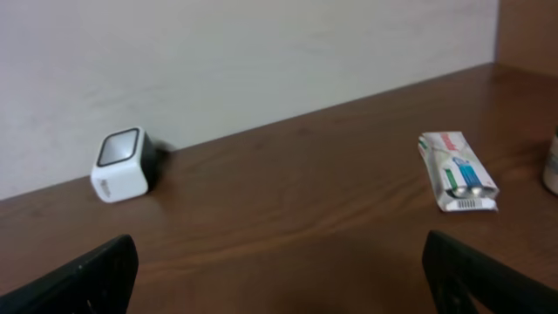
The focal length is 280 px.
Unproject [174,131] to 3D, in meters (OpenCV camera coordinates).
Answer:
(-0.218, -0.053, 0.605)

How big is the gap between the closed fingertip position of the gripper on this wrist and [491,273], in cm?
5.9

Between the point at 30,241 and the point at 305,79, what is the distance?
0.565m

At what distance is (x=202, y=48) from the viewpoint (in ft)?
1.750

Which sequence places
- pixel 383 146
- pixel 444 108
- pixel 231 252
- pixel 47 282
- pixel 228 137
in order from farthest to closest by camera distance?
pixel 228 137
pixel 444 108
pixel 383 146
pixel 231 252
pixel 47 282

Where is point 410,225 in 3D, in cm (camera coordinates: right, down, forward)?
(14.3, 7.4, 30.0)

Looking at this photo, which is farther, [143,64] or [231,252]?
[143,64]

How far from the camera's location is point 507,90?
490 mm

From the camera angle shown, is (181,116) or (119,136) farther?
(181,116)

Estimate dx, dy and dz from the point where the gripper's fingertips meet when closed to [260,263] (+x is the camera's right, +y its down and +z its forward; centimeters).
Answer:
(-1.8, 8.3, 21.4)

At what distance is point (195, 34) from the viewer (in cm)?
52.1

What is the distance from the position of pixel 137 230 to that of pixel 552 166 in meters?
0.511

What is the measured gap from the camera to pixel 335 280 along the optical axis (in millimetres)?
269

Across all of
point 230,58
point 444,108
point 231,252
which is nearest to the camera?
point 231,252

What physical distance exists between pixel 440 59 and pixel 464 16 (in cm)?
8.8

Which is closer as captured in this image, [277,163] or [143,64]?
[277,163]

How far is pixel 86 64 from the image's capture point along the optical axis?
523 millimetres

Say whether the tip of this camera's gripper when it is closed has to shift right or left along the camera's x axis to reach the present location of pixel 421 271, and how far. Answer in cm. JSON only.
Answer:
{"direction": "right", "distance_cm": 13.1}

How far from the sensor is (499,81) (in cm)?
52.6

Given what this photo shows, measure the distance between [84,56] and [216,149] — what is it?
295 mm

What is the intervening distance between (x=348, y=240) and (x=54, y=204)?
573 millimetres

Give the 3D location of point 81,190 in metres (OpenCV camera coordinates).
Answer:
(-0.401, 0.071, 0.577)

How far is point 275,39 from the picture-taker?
54.2 centimetres

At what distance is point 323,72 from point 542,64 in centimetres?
38.9

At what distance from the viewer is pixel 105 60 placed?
523 millimetres

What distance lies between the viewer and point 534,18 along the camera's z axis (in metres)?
0.497

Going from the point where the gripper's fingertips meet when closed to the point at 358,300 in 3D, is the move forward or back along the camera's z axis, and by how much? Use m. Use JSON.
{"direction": "forward", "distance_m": 0.152}
